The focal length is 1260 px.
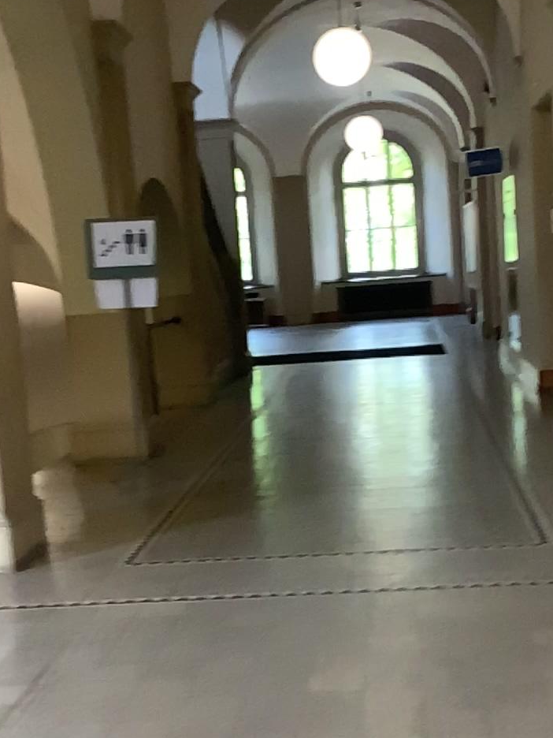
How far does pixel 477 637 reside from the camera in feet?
15.8

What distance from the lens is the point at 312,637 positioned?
4891mm

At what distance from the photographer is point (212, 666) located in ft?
15.1

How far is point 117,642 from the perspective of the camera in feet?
16.1
